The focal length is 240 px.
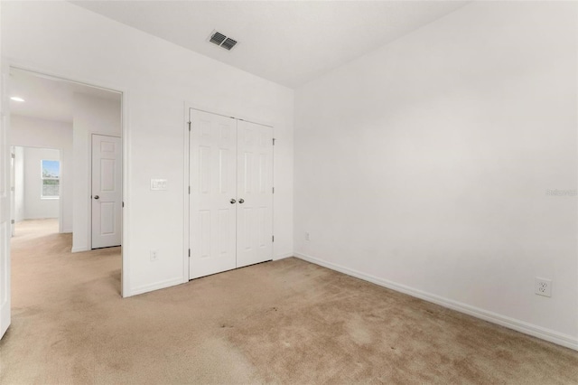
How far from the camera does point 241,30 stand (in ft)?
8.57

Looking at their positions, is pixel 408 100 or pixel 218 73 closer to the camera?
pixel 408 100

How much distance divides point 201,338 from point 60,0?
3.20 metres

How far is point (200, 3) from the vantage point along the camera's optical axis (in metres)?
2.24

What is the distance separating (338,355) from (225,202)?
2.29 meters

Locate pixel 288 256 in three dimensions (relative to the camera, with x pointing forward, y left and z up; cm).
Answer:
(409, 1, -107)

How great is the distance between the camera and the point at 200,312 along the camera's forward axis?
227cm

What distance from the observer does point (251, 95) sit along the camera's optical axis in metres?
3.60

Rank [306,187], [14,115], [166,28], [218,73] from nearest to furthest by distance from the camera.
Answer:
[166,28], [218,73], [306,187], [14,115]

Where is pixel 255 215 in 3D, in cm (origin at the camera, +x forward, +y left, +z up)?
(370, 52, -35)

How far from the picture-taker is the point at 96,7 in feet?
7.53

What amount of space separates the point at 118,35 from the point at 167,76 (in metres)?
0.54

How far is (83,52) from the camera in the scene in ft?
7.61

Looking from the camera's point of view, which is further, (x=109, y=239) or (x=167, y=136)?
(x=109, y=239)

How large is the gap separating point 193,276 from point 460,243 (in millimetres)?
2986

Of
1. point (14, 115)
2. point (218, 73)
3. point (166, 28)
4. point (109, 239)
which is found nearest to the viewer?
point (166, 28)

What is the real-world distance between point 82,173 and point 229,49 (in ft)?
12.4

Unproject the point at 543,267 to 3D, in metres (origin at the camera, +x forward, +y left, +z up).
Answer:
(1.90, -1.99, -0.59)

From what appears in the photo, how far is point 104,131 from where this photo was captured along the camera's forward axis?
15.3ft

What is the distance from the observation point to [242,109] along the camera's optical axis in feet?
11.4

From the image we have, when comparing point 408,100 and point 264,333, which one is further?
point 408,100

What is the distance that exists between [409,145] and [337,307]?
1878 millimetres

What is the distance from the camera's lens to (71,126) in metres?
6.30
